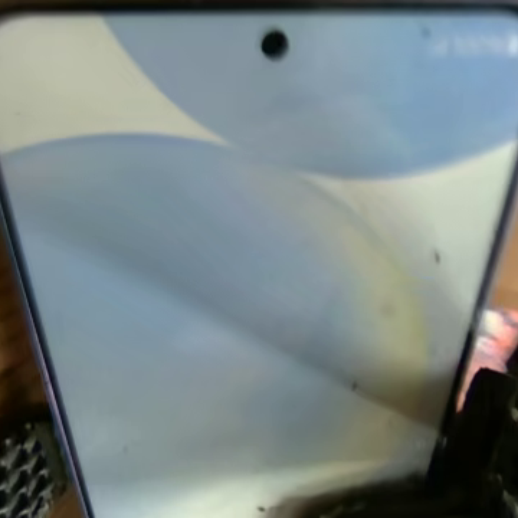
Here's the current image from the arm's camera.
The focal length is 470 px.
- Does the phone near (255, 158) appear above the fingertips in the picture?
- yep
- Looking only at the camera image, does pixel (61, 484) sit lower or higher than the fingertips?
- lower
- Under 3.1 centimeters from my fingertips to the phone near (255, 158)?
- nope
